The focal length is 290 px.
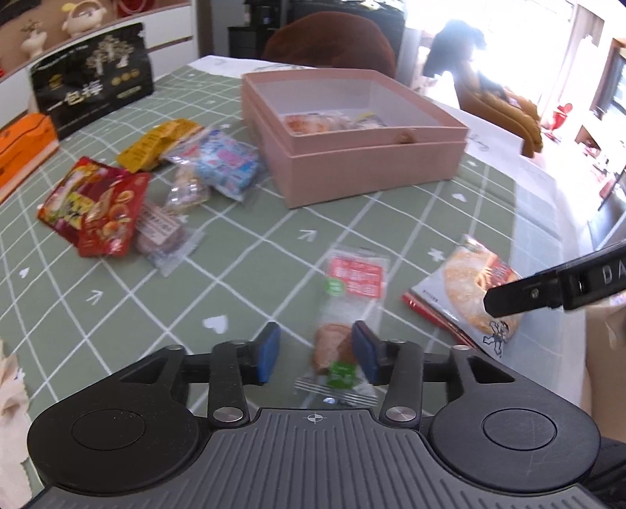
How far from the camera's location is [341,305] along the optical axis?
0.601ft

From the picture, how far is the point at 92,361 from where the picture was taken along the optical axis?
14.6 cm

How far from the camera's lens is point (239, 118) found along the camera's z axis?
0.359 meters

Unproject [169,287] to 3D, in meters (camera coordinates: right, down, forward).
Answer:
(-0.102, 0.020, 0.190)

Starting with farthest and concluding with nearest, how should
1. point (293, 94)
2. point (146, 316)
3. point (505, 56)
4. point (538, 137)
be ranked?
point (505, 56) → point (538, 137) → point (293, 94) → point (146, 316)

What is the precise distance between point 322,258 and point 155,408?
0.559 ft

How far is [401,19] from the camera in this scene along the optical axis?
1.356 m

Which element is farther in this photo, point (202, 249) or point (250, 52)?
point (250, 52)

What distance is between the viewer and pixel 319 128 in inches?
11.63

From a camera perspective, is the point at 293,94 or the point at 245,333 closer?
the point at 245,333

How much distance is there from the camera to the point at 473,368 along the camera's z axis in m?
0.081

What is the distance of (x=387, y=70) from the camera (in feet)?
2.761

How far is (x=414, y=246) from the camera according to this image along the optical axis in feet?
0.761

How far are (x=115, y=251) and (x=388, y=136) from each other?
237mm

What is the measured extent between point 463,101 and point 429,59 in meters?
0.388

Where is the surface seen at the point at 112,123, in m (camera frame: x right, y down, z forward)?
(-0.330, -0.222, 0.360)

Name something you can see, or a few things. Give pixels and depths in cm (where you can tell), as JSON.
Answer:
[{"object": "orange box", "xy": [24, 149]}, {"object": "black bag", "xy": [92, 78], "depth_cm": 33.2}, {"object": "red label", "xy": [355, 277], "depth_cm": 19.8}, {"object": "green checked tablecloth", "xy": [254, 243], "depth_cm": 22.1}, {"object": "pink open box", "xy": [352, 129]}]

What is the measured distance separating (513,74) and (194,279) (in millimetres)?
4504
